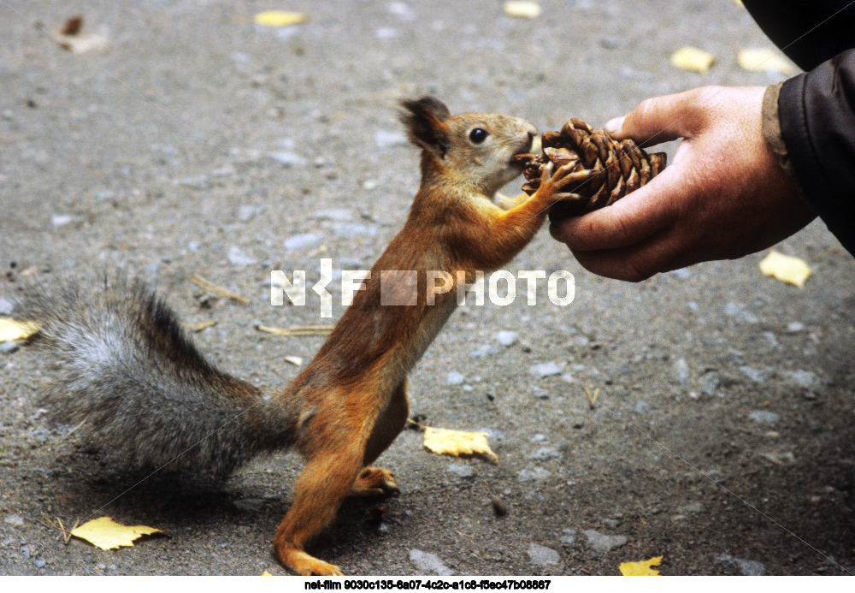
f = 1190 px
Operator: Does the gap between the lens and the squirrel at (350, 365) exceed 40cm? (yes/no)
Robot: Yes.
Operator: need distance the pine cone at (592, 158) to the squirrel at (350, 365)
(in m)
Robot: 0.170m.
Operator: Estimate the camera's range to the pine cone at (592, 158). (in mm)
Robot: 633mm.
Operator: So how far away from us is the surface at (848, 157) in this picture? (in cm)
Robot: 56.7cm.
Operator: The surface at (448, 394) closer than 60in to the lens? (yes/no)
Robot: Yes.
